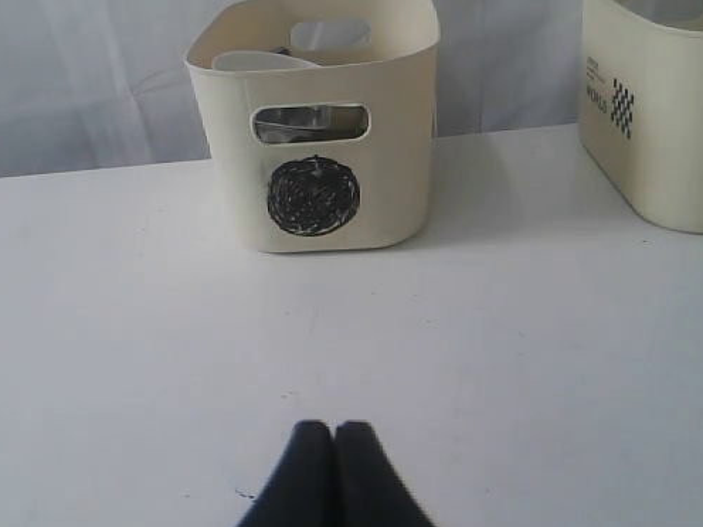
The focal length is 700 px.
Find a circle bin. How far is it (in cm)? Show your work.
Position in the image: (346, 186)
Opposite edges: (205, 129), (434, 113)
Size in pixels = √((434 - 205)² + (129 - 113)²) = 230 px
True size ≈ 15.8 cm
Depth = focal length × true size / size in pixels = 700 × 15.8 / 230 = 48.1 cm
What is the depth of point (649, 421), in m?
0.35
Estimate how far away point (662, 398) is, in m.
0.37
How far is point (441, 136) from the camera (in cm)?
77.8
